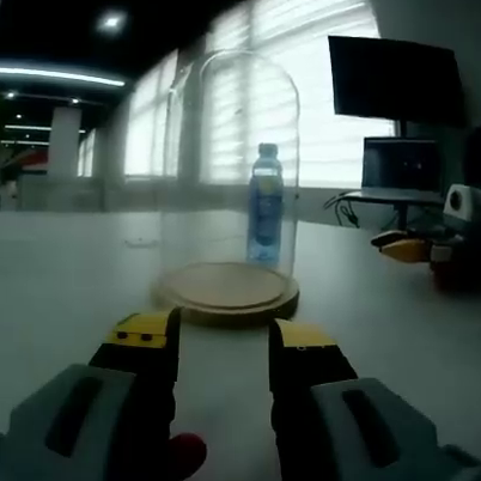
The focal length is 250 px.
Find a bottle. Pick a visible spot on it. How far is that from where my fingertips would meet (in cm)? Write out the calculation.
Where the fingertips would meet: at (226, 303), depth ≈ 12.4 cm
Bottle: at (263, 208), depth ≈ 25.6 cm
Forward = object depth - fingertip depth = 25.6 - 12.4 = 13.2 cm
Right of the fingertips ≈ 3.6 cm
Down from the fingertips ≈ -4.8 cm
Straight-line distance = √(forward² + right² + down²) = √(13.2² + 3.6² + (-4.8)²) = 14.5 cm
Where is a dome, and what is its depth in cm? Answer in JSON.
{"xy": [237, 166], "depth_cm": 25.1}
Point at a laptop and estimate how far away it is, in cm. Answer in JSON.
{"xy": [399, 172], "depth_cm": 91.0}
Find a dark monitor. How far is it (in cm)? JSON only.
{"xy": [396, 80], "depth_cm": 78.9}
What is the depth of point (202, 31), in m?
2.560
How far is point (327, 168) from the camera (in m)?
1.502
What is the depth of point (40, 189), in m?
0.899
